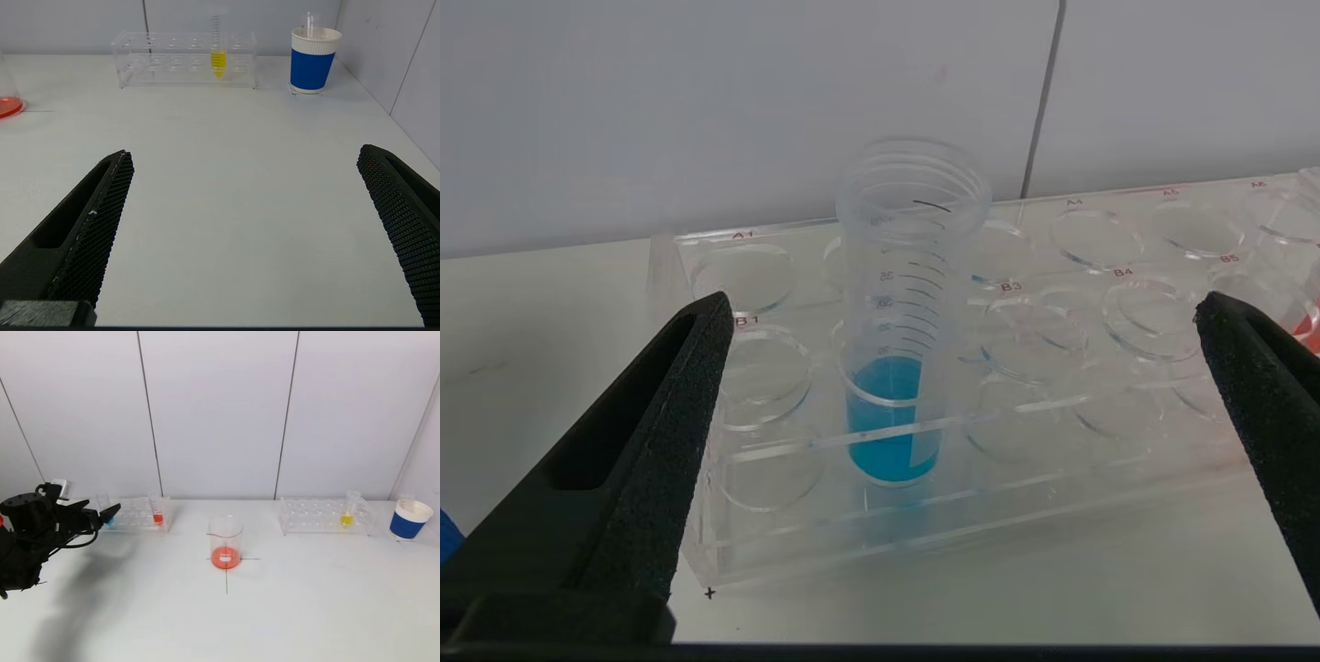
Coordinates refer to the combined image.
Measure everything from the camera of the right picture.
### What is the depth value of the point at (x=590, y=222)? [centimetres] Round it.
28 cm

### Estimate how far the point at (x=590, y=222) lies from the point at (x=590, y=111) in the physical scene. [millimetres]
56 mm

